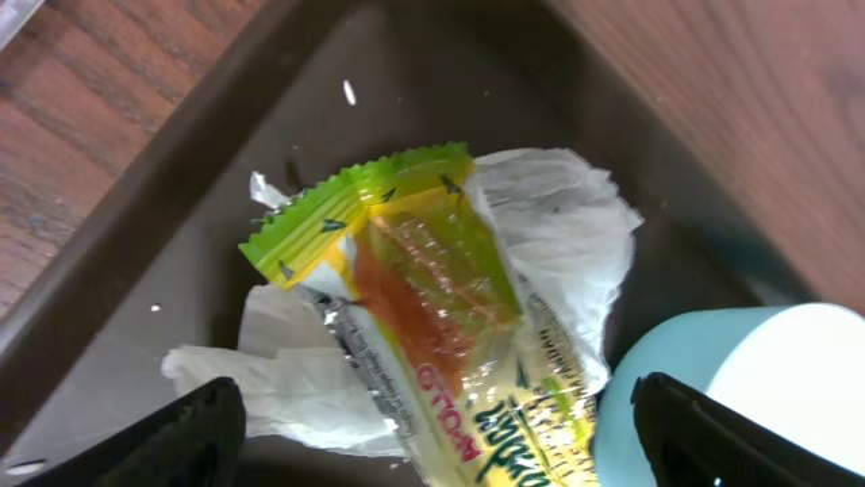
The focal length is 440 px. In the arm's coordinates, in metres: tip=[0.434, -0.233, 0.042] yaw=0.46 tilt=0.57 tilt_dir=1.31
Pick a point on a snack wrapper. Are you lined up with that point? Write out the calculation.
Snack wrapper: at (383, 245)
Going straight down, the gripper lands at: (414, 382)
Offset right in the image ≈ -0.008 m
Offset up in the image ≈ 0.033 m
Image right, in the arm's axes = (cos(yaw), sin(yaw)) = (cos(0.46), sin(0.46)) = (0.896, 0.444)
Image up, in the arm's axes = (-sin(yaw), cos(yaw)) = (-0.444, 0.896)
Move = offset right · image right + offset up · image up = -0.008 · (0.896, 0.444) + 0.033 · (-0.444, 0.896) = (-0.022, 0.026) m
New position = tip + move = (0.434, -0.233) + (-0.022, 0.026) = (0.412, -0.207) m
Distance to move = √((-0.022)² + 0.026²) = 0.034 m
Lined up (within 0.02 m)? 0.034 ≥ 0.02, so no
